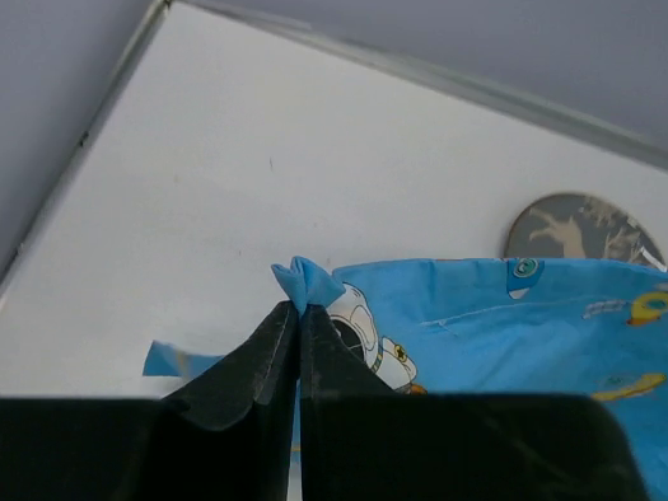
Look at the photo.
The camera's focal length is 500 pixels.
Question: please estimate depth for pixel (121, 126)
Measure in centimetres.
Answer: About 56 centimetres.

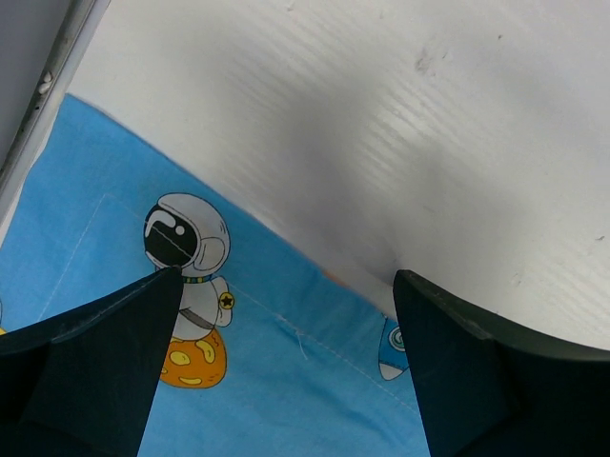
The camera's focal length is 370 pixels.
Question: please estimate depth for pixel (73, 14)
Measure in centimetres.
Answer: About 16 centimetres.

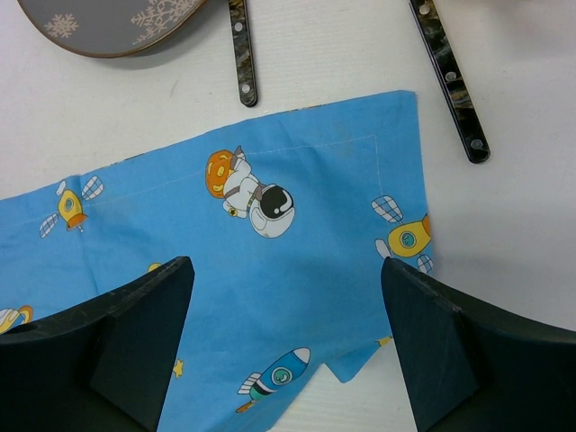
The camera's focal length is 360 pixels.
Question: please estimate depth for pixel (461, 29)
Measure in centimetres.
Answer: About 23 centimetres.

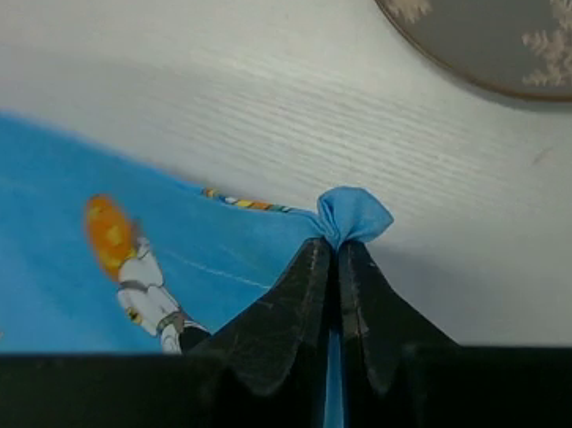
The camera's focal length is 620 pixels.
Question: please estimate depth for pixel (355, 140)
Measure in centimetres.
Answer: About 33 centimetres.

